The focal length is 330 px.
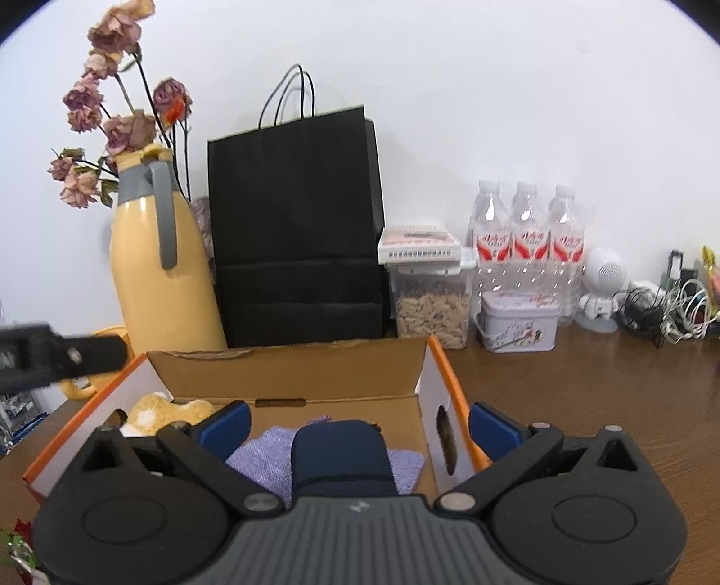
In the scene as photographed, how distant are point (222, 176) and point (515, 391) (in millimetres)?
482

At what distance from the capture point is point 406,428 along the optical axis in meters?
0.30

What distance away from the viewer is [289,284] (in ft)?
1.53

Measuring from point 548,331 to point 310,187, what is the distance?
1.220 feet

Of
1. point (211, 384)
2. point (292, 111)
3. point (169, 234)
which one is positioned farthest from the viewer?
point (292, 111)

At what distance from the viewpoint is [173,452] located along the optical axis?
0.229ft

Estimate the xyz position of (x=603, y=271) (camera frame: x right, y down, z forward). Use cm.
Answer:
(37.7, -8.3, 41.5)

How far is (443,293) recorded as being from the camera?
16.45 inches

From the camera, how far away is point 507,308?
0.40 m

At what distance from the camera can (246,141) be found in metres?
0.41

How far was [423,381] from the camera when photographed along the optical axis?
1.066ft

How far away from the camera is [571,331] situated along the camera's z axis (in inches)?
17.84

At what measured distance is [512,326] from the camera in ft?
1.33

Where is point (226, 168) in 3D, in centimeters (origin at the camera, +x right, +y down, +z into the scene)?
(-19.6, -22.9, 42.4)

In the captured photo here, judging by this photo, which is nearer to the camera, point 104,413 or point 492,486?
point 492,486

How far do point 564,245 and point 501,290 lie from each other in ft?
0.41

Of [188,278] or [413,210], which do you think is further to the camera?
[413,210]

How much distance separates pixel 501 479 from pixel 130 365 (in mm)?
371

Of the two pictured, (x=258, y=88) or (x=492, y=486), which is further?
(x=258, y=88)

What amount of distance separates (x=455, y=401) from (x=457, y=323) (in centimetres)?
21.1

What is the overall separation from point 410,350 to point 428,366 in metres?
0.02

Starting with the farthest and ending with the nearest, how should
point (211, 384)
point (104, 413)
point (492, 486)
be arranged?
point (211, 384) > point (104, 413) > point (492, 486)

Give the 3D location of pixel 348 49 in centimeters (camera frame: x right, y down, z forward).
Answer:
(-1.9, -44.8, 40.9)
